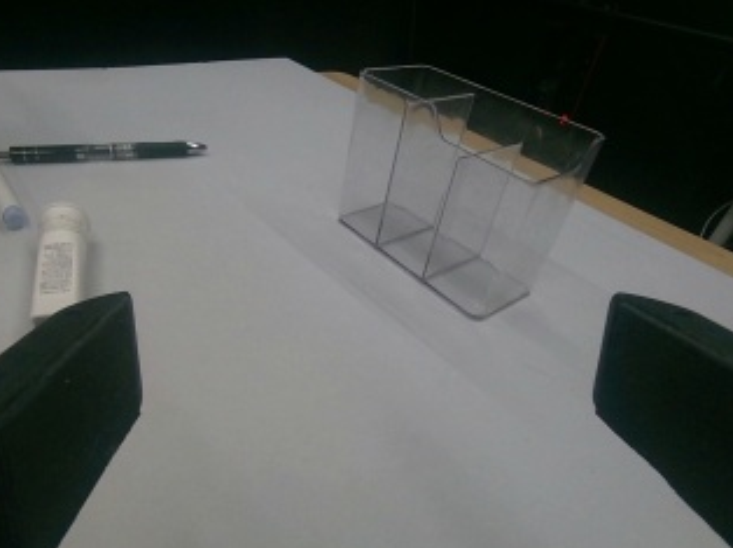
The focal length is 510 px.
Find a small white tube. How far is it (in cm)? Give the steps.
Position in the image: (59, 274)
Opposite edges: (38, 261), (82, 265)
Apparent span = √((82 − 38)² + (265 − 261)²) = 44 px
Physical span ≈ 2.0 cm
Depth = focal length × physical span ÷ apparent span = 510 × 2.0 ÷ 44 = 23.2 cm
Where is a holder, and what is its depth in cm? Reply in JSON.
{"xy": [468, 164], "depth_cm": 25.5}
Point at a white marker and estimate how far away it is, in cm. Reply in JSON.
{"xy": [8, 215], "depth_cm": 29.0}
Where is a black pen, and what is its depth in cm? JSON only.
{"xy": [129, 150], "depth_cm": 38.5}
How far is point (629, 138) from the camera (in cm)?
175.5
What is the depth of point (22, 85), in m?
0.49
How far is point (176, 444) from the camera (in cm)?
19.6
